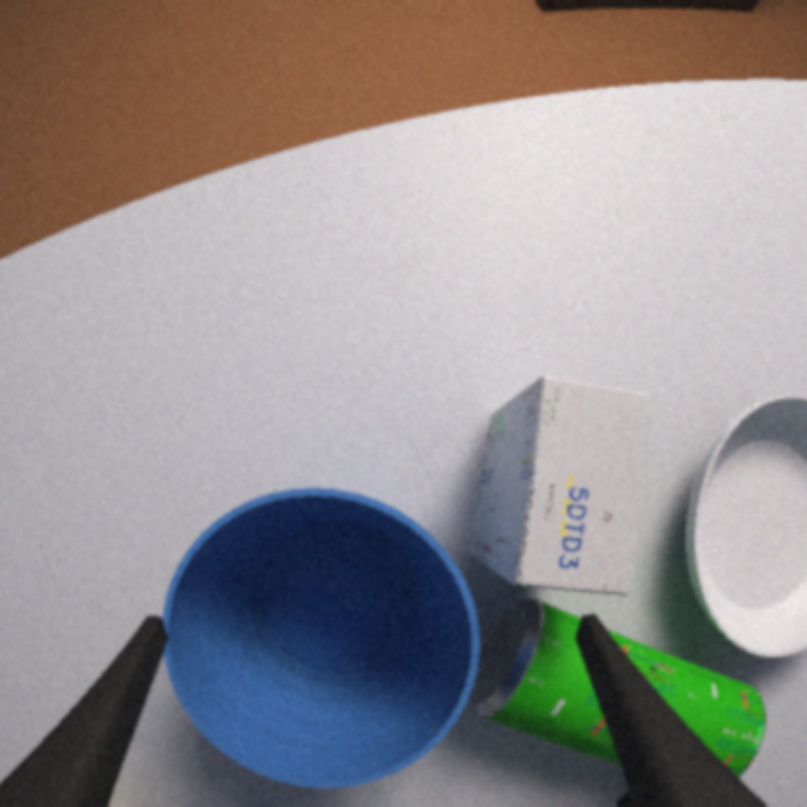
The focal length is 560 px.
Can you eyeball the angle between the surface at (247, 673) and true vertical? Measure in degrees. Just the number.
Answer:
9
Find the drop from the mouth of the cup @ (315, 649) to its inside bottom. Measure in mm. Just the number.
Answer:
81
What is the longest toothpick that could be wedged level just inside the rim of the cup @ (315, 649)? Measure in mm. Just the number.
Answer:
92
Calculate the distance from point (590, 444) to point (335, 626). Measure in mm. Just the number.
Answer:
138
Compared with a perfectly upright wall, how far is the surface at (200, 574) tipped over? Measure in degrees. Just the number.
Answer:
3
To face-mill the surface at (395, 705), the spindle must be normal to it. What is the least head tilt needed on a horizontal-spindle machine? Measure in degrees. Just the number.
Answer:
8
